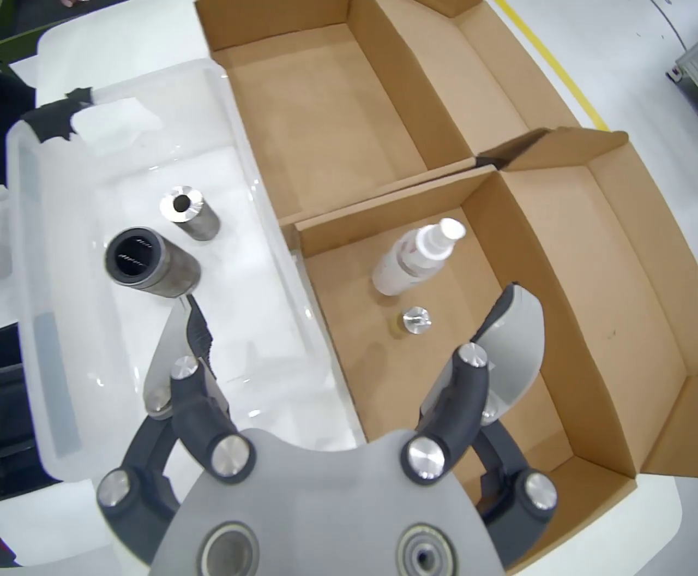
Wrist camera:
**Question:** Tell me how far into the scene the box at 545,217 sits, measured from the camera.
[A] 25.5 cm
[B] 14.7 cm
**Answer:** [A] 25.5 cm

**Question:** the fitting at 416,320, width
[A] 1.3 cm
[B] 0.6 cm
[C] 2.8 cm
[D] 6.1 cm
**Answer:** [C] 2.8 cm

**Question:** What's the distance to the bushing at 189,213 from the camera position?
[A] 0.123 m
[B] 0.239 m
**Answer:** [B] 0.239 m

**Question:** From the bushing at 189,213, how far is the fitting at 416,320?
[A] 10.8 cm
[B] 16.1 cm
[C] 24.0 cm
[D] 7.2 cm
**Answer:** [C] 24.0 cm

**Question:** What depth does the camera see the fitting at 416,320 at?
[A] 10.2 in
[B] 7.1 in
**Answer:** [A] 10.2 in

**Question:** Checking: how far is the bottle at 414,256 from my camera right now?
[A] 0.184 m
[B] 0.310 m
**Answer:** [A] 0.184 m

